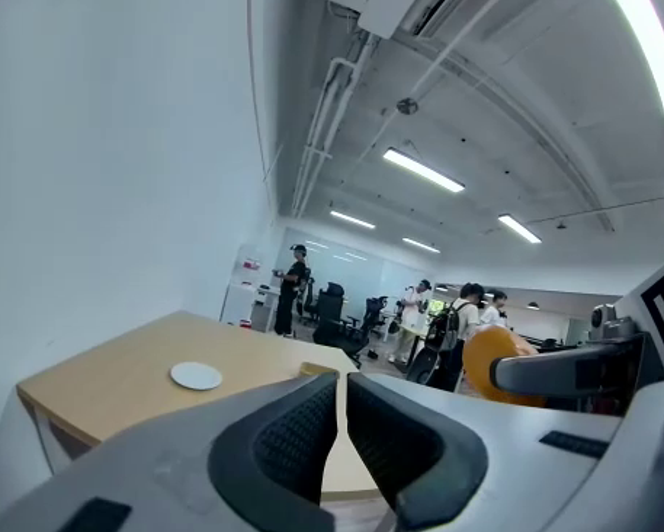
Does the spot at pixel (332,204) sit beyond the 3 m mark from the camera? Yes.
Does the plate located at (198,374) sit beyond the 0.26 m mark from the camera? Yes.
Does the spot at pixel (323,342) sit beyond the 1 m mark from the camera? Yes.
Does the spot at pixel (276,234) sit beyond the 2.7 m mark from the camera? Yes.
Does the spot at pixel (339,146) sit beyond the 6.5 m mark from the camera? No.
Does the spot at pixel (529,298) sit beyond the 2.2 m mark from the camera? Yes.
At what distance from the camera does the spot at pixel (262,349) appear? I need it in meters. 0.93
